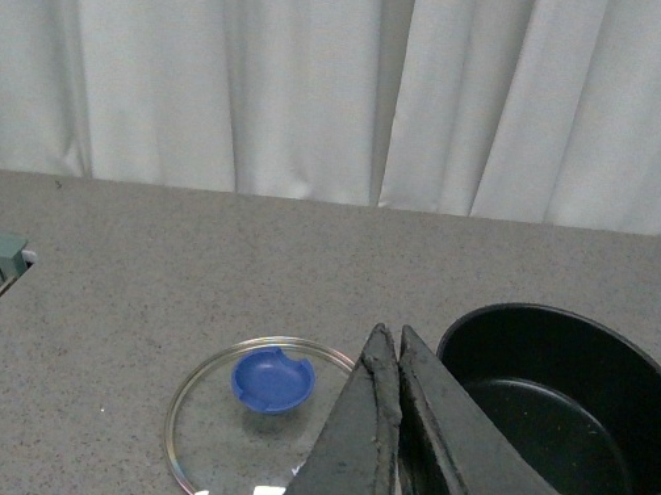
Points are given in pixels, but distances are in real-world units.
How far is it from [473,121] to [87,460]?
1.779 feet

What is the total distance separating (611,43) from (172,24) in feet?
1.652

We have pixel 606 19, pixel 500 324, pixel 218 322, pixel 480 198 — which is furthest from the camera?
pixel 480 198

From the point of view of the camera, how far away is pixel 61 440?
393 mm

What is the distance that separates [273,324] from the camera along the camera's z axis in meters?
0.511

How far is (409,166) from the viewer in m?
0.674

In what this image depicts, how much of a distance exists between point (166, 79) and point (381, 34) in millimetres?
269

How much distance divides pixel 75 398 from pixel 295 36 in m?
0.443

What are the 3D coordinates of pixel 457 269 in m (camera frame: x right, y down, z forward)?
(0.149, 0.026, 0.610)

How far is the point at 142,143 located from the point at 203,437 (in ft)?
1.455

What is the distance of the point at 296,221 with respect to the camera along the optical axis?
0.676 meters

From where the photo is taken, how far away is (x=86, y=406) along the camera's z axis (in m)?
0.421

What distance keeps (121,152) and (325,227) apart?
300 mm

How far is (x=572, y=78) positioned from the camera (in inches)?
23.19

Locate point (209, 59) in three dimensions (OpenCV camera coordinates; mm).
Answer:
(-145, -226, 630)

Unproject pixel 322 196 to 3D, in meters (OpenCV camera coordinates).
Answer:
(-0.011, -0.070, 0.720)

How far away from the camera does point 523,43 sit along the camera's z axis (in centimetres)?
56.9

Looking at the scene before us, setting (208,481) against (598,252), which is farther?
(598,252)

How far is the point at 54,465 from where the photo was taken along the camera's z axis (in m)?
0.376

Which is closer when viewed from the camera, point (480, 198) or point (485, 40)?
point (485, 40)

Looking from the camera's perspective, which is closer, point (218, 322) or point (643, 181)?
point (218, 322)

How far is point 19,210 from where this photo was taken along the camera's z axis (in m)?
0.658

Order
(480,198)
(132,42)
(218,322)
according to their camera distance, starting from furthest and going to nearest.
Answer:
(480,198)
(132,42)
(218,322)
